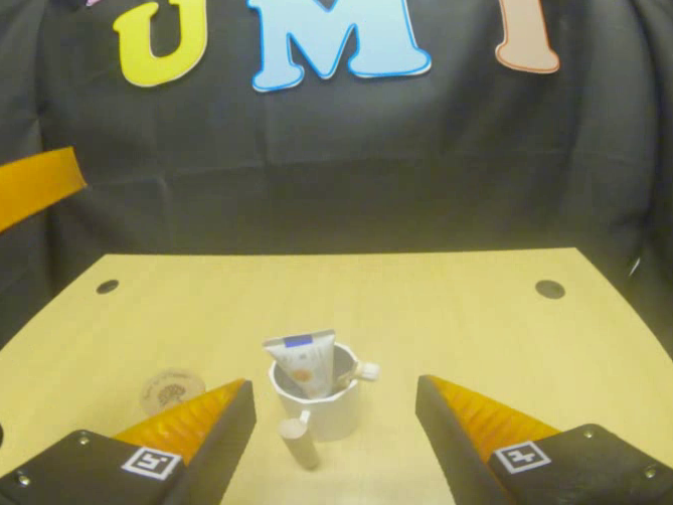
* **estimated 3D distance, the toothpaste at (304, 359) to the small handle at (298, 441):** 68mm
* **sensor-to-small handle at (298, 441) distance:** 181mm
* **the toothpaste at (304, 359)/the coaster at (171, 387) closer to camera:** the toothpaste
